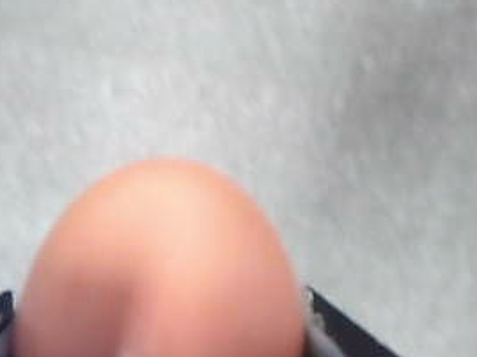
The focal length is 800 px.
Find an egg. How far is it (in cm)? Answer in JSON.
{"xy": [162, 320], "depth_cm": 9.8}
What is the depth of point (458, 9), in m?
0.265
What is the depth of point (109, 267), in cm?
10.4
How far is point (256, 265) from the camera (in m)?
0.110
